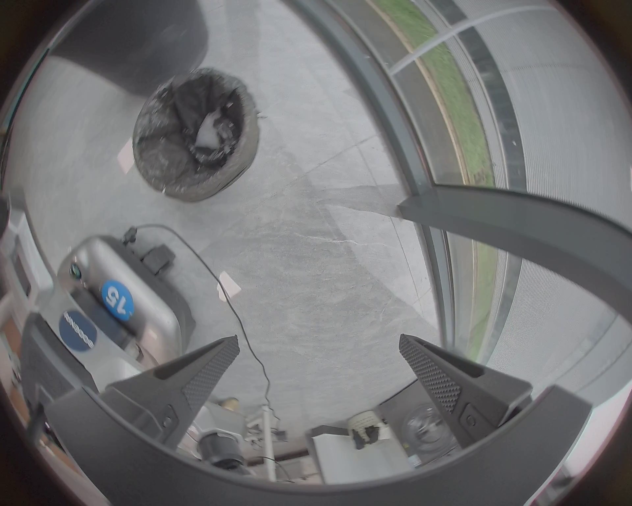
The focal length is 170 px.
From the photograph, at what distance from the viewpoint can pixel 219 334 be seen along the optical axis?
2.009ft
